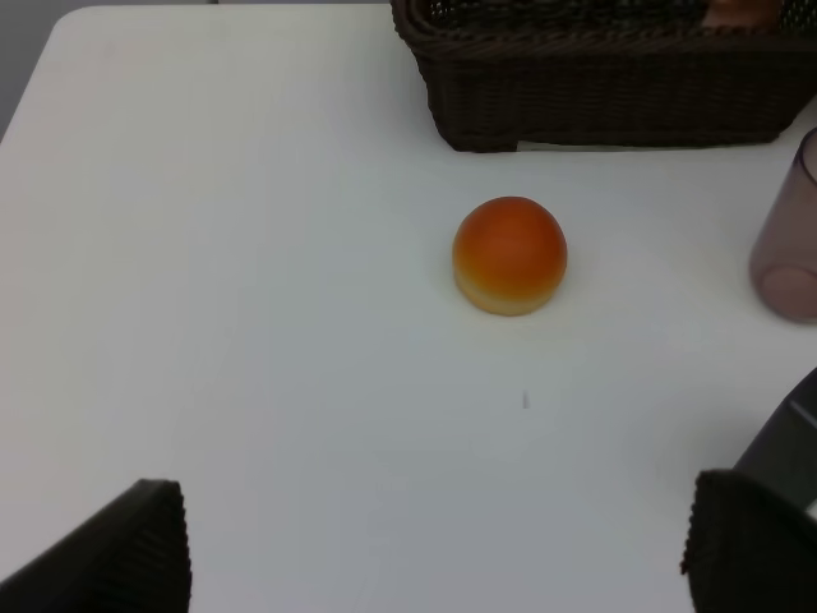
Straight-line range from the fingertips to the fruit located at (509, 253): 12.2 inches.
